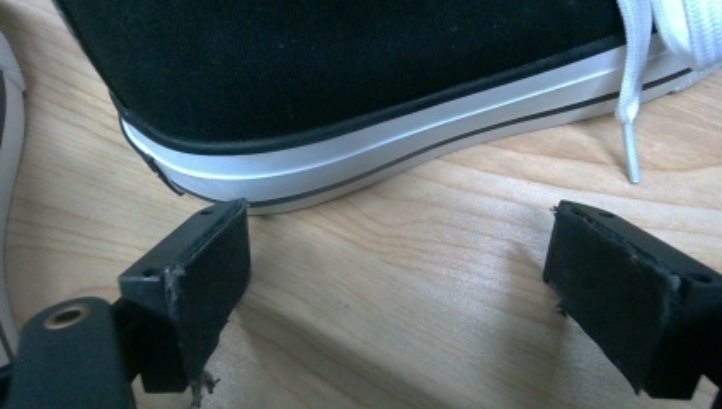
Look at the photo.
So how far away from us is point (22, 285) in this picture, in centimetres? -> 10.1 cm.
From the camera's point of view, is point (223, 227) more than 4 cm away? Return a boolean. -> True
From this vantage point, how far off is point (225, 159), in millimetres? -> 85 mm.
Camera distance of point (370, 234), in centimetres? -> 10.8 cm.
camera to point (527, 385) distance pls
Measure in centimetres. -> 9.0 cm.
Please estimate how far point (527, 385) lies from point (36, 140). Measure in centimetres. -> 16.8 cm.
